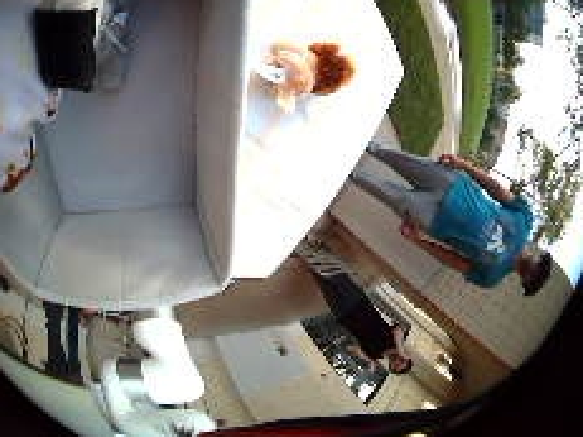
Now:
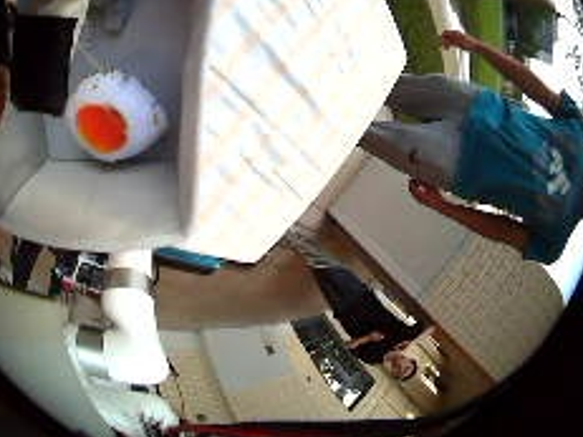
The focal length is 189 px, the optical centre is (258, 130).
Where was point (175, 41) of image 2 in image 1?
[182, 89]
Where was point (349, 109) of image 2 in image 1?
[352, 130]
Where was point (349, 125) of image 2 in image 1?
[352, 144]
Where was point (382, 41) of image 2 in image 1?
[381, 62]
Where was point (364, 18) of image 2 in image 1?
[365, 39]
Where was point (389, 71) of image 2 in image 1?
[387, 88]
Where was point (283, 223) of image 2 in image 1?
[293, 244]
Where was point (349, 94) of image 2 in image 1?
[351, 116]
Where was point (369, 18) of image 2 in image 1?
[369, 38]
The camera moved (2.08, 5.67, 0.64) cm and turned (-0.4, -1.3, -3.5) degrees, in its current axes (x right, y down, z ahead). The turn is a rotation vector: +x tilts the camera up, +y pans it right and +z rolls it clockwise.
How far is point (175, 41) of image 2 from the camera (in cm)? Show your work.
Match in image 1: (182, 89)
Lens distortion: too large to triangulate
Depth ≈ 21.8 cm
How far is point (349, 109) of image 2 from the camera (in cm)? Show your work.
Match in image 1: (352, 130)
Lens distortion: too large to triangulate
Depth ≈ 39.4 cm
